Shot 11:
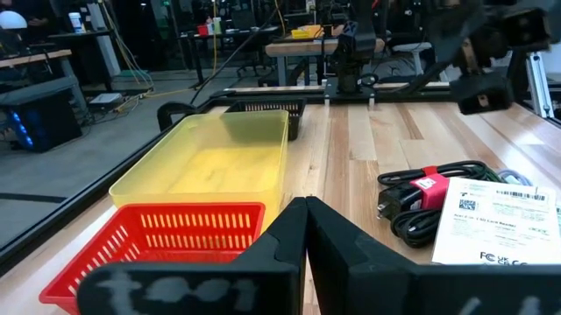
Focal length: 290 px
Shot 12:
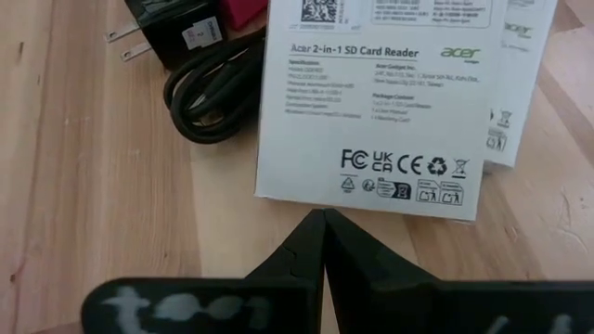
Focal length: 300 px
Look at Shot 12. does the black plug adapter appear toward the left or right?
Left
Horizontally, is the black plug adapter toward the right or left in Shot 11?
Right
